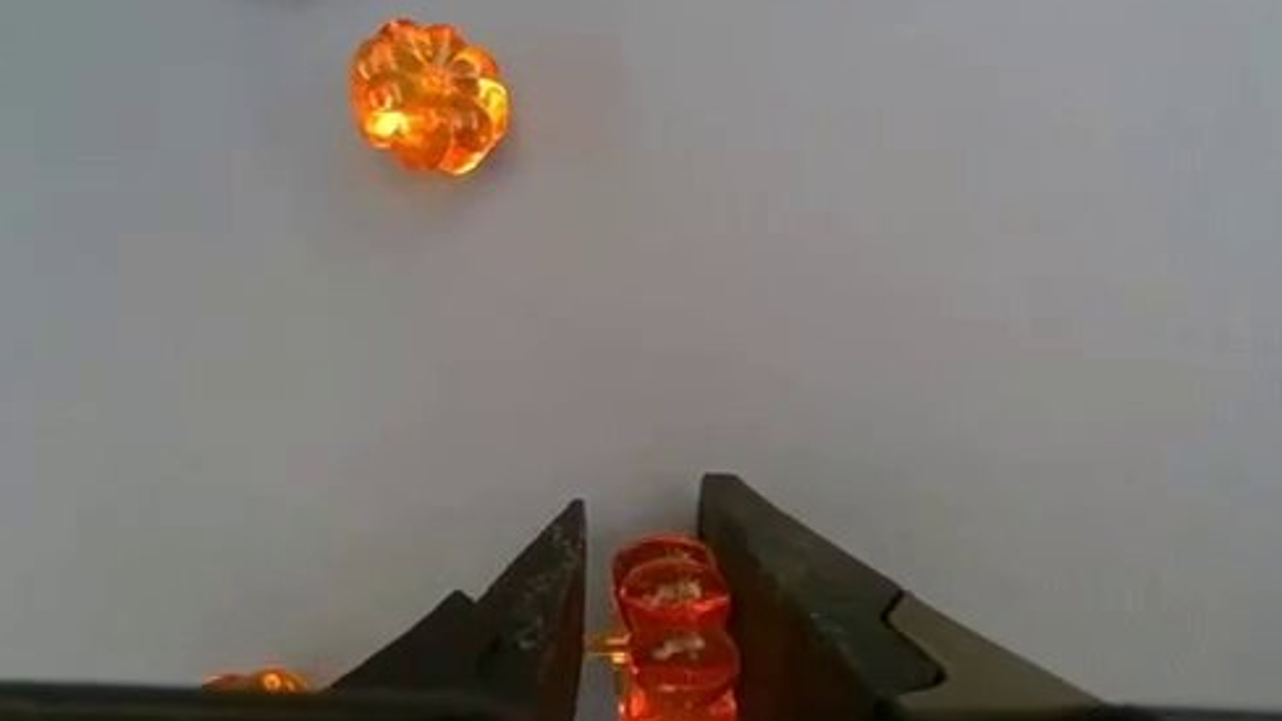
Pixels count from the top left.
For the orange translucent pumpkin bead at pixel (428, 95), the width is 2.3 centimetres.
